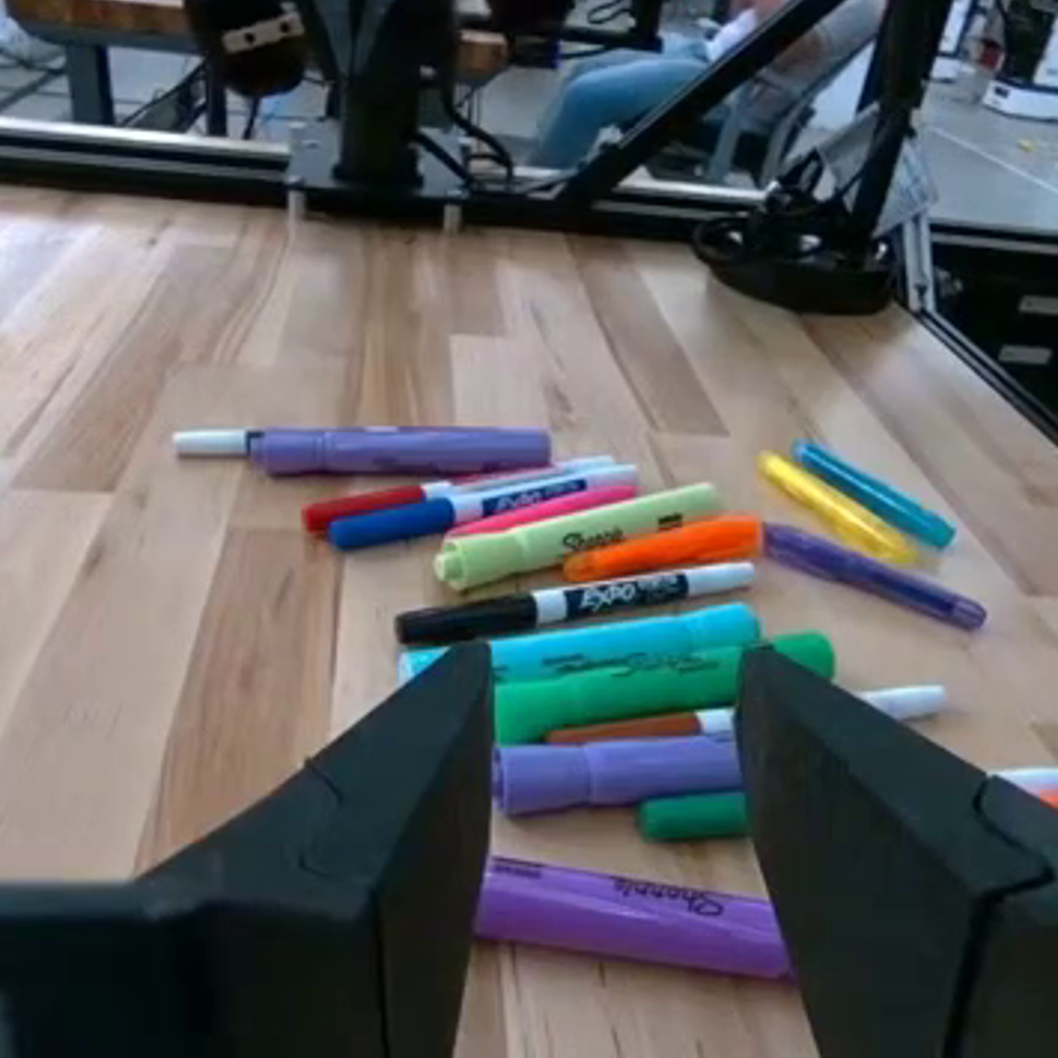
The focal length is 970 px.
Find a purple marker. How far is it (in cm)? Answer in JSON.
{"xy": [549, 907], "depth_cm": 22.9}
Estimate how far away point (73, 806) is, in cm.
25.3
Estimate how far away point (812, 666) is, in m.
0.316
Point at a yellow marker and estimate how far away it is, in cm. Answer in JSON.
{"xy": [859, 526], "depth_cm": 40.3}
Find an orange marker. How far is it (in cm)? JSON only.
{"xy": [722, 537], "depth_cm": 38.1}
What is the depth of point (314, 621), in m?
0.326
